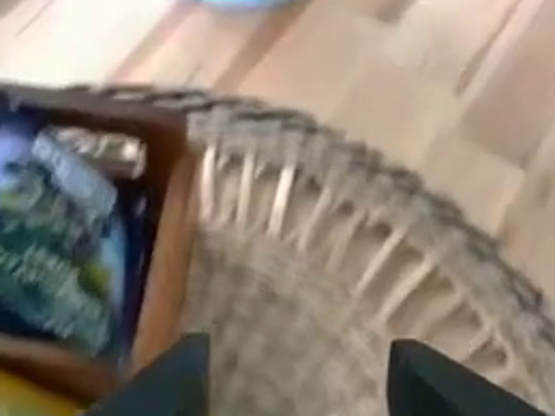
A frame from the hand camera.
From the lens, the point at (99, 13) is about 344 millimeters away.
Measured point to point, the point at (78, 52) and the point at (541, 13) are 242 millimeters apart.
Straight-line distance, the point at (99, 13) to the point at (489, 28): 199 millimeters.
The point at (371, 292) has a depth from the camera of 276 millimeters.
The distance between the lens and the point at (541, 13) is 381 millimeters.
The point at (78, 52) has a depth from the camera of 329 millimeters.
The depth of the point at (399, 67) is 347 millimeters.
